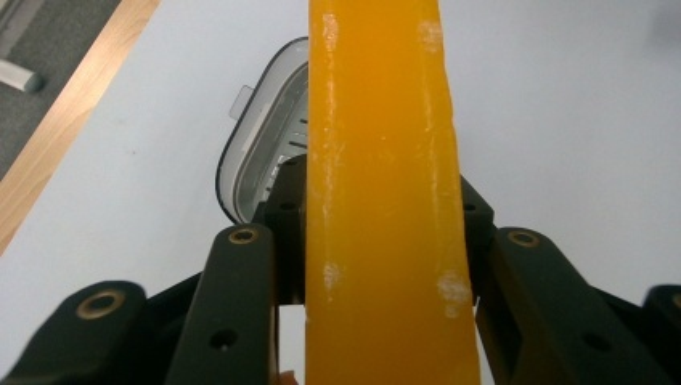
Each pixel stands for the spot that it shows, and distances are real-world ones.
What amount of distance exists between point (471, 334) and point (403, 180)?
0.03 metres

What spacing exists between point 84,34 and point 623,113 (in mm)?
1440

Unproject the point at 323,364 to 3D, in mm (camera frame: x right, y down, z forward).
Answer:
(-3, 33, 66)

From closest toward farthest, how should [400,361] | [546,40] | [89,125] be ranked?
[400,361] → [546,40] → [89,125]

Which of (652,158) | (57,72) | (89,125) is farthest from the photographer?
(57,72)

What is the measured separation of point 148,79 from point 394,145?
10.95 inches

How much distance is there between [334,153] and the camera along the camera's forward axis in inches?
3.04

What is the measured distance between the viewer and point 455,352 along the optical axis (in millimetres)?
68

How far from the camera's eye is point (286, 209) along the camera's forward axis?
8.7 cm

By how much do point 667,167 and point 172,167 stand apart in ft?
1.09

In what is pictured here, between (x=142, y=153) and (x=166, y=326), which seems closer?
(x=166, y=326)

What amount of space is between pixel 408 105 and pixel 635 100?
24.0cm

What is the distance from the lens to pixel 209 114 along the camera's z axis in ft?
0.88

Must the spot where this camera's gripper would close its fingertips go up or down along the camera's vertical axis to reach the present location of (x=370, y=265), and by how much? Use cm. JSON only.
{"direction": "down", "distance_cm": 1.9}

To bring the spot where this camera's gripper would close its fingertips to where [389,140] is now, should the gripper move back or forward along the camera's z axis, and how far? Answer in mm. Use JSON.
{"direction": "back", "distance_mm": 29}

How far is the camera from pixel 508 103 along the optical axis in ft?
0.79

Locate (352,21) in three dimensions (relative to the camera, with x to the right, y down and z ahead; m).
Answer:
(0.003, -0.043, 0.086)

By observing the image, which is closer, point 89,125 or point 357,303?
point 357,303

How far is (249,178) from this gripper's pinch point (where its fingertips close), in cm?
12.2

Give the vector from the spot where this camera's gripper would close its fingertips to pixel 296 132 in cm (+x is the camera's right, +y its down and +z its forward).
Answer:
(-3.3, -3.4, 11.3)

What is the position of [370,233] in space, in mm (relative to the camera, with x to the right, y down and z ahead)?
(6, 8, 73)

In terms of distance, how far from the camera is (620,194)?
21.7 centimetres

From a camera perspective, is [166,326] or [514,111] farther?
[514,111]

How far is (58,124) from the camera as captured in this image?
30.6 centimetres

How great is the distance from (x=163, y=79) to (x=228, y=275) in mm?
271

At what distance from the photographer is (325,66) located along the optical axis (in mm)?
83

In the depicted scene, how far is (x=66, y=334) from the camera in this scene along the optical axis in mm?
53
